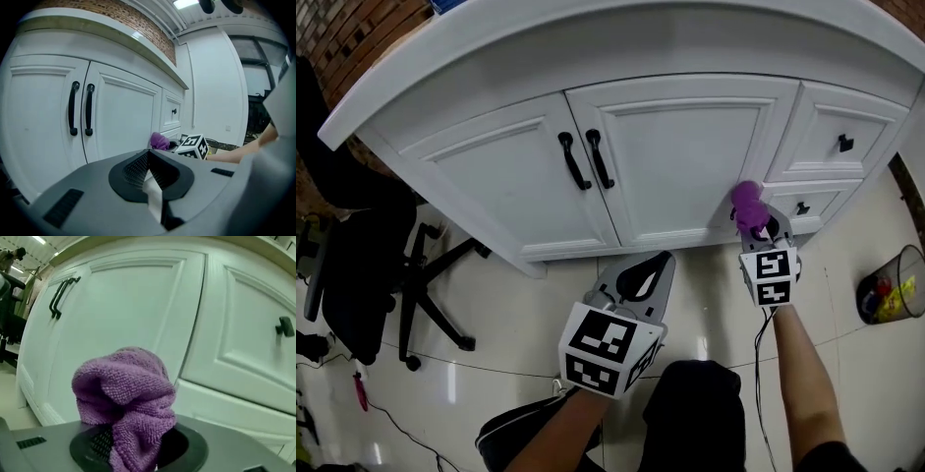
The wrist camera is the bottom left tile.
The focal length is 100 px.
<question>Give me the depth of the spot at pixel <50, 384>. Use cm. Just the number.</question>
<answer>15.8</answer>
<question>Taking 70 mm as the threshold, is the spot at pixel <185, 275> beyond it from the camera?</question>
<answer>yep</answer>
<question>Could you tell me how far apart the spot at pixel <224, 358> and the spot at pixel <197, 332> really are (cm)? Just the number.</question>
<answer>4.2</answer>
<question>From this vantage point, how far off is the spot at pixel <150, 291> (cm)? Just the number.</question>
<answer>13.7</answer>
